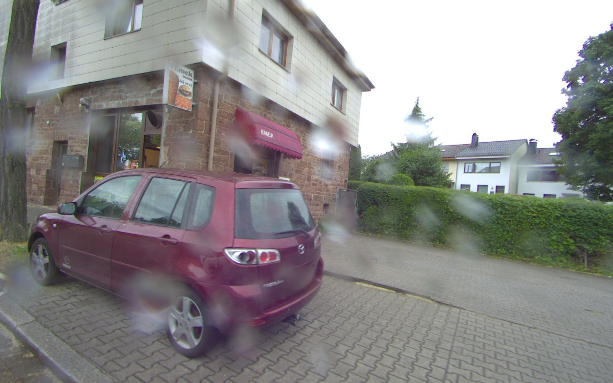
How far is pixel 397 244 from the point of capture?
35.8ft

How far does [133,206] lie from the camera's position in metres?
3.07

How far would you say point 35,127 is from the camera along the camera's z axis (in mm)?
10961

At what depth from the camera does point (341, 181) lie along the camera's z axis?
14.6 meters

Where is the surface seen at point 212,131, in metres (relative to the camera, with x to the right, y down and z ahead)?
(-2.24, -1.53, 7.36)

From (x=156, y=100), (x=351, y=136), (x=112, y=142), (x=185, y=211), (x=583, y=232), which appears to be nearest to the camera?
(x=185, y=211)

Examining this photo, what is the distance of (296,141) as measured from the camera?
9.48 m

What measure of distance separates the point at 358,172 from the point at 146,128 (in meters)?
32.7

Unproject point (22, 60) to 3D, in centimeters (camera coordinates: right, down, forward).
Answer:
(-449, -211, 495)

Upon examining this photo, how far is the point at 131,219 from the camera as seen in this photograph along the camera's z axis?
2918mm

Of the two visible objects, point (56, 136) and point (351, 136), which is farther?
point (351, 136)

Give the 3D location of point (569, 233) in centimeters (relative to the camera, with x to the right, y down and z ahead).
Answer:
(826, 100, 995)

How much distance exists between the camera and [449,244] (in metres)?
11.5

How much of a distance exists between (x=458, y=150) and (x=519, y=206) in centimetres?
3553

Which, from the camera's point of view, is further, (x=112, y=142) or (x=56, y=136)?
(x=56, y=136)

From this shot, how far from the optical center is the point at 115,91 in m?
8.69

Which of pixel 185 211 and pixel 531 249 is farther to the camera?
pixel 531 249

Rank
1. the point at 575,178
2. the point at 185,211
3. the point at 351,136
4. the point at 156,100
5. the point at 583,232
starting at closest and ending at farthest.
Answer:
1. the point at 185,211
2. the point at 156,100
3. the point at 583,232
4. the point at 351,136
5. the point at 575,178

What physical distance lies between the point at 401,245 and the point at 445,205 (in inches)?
94.7

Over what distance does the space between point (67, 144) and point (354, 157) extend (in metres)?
32.6

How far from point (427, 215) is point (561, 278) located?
14.5ft

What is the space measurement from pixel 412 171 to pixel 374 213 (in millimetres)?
6977

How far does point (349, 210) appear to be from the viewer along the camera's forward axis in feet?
44.2
